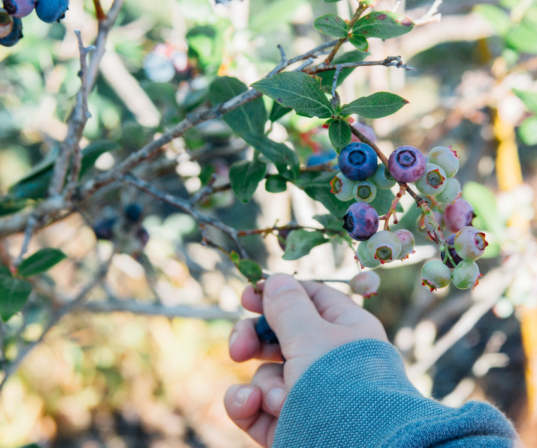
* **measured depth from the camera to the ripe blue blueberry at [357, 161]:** 18 centimeters
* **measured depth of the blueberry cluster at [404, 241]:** 19 centimeters
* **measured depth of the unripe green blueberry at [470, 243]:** 18 centimeters
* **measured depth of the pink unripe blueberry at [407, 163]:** 18 centimeters
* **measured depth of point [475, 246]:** 18 centimeters
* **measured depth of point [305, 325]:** 25 centimeters
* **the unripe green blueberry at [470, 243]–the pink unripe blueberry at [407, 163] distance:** 3 centimeters
